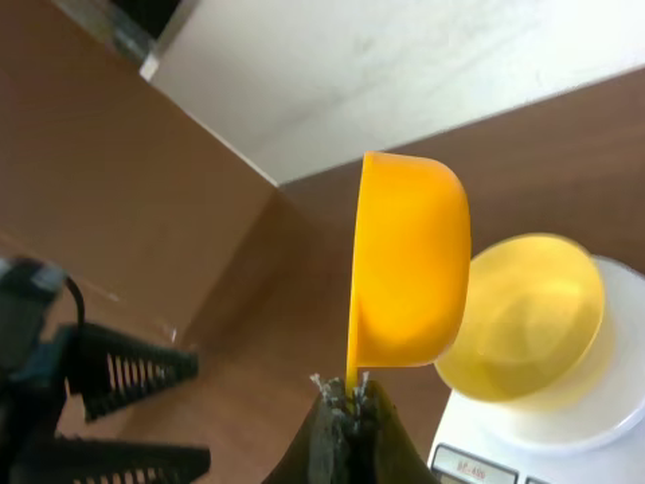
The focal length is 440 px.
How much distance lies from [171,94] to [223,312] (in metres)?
0.489

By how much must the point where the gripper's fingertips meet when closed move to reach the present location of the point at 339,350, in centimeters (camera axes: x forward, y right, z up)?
(42.3, 1.3, -9.4)

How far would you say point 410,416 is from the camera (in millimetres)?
384

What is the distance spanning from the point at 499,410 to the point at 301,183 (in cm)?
75.0

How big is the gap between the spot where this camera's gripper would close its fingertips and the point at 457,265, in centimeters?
3.8

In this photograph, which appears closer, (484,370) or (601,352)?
(601,352)

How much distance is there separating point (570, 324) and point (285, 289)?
49.7 centimetres

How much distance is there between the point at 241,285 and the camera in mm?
866

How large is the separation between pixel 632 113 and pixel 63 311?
919mm

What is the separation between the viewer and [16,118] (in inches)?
32.60

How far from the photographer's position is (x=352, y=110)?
28.33 inches

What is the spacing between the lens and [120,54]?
93.1 centimetres

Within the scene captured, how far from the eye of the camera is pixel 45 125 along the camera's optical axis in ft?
2.783

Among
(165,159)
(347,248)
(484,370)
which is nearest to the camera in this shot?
(484,370)

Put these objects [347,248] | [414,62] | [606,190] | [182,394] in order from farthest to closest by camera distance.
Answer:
[182,394] > [347,248] > [414,62] > [606,190]

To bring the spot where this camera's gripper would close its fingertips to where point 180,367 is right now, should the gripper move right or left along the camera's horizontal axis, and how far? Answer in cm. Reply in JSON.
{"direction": "left", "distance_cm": 10.5}

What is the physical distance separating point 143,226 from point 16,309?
29.61 inches

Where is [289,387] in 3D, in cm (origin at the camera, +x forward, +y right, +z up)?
(54.6, -4.0, -18.1)

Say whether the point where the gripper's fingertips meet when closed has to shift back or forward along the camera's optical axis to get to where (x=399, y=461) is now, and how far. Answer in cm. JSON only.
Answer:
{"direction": "back", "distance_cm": 3.5}

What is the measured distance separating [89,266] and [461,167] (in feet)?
2.328

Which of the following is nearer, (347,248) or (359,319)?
(359,319)

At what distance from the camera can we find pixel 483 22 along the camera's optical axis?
1.571ft

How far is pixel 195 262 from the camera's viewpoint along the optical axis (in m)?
0.964

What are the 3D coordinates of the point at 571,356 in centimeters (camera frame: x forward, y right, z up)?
(26.3, 15.8, -7.3)

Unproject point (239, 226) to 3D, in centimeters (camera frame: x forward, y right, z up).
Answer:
(102.7, -18.8, 3.6)

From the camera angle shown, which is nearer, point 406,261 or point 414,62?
point 406,261

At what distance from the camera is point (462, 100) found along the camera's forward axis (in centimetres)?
58.5
